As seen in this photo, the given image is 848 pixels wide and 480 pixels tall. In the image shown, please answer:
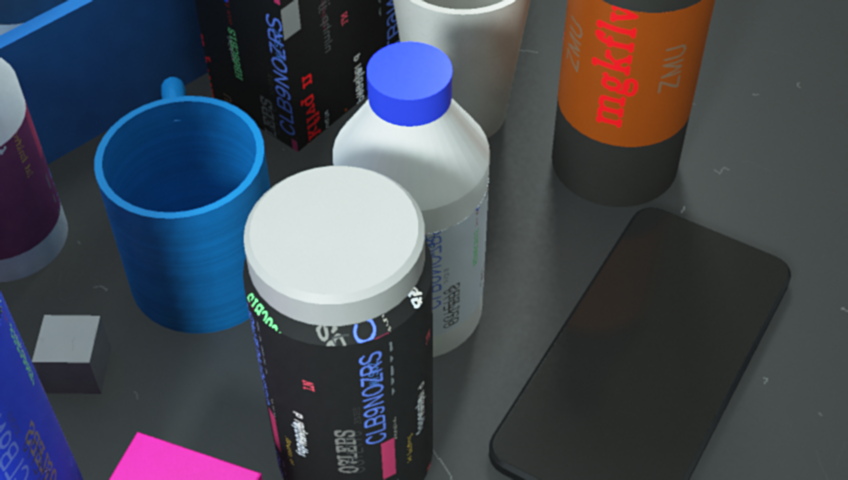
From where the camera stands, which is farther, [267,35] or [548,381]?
[267,35]

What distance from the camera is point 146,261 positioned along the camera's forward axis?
1.634 ft

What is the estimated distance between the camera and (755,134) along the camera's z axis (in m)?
0.604

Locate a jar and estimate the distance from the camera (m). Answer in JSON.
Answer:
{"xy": [343, 325], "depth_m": 0.381}

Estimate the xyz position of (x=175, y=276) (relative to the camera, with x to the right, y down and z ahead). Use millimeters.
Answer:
(-100, 15, 500)

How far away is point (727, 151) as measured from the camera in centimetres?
59.7

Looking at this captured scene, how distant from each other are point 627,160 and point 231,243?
0.179m

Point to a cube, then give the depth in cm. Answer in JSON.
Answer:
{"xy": [72, 354], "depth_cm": 49.6}

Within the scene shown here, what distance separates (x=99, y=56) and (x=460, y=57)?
0.169 m

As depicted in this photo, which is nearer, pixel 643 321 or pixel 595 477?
pixel 595 477

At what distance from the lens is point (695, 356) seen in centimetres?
51.1

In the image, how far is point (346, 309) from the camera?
372 mm

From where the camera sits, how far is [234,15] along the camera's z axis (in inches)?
21.97

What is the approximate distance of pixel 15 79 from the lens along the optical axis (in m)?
0.501

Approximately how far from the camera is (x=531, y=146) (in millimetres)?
600

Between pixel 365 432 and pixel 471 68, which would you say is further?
pixel 471 68

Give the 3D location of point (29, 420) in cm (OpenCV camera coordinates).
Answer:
(-11.6, 5.3, 36.7)

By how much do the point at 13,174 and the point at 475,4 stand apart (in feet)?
0.745

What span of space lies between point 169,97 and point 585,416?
0.716ft
